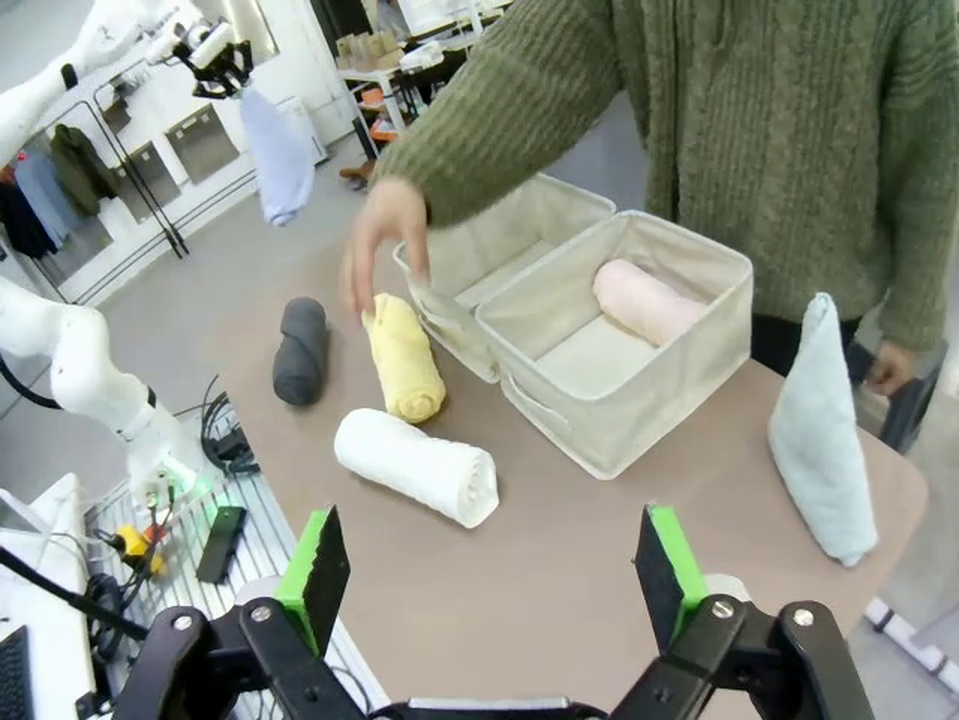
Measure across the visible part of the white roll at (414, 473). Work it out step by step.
Actual size ≈ 7.1 cm
Edges: (405, 494), (431, 438)
Size in the image = sqrt((431 - 405)^2 + (494 - 438)^2) = 62 px
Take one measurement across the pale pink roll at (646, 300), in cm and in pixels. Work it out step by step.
Actual size ≈ 7.4 cm
Edges: (631, 328), (658, 279)
Size in the image = sqrt((658 - 631)^2 + (328 - 279)^2) = 56 px
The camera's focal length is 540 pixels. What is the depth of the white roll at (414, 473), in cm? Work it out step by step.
Distance = focal length * actual size / size in the image = 540 * 7.1 / 62 = 61.8 cm
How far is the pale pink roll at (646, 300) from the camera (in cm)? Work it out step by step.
Distance = focal length * actual size / size in the image = 540 * 7.4 / 56 = 71.4 cm
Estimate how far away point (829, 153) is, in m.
0.473
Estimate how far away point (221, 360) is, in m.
0.990
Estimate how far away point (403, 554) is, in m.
0.614
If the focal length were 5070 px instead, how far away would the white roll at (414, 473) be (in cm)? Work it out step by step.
Distance = focal length * actual size / size in the image = 5070 * 7.1 / 62 = 580.6 cm
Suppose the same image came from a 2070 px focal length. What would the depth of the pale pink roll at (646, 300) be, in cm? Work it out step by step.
Distance = focal length * actual size / size in the image = 2070 * 7.4 / 56 = 273.5 cm
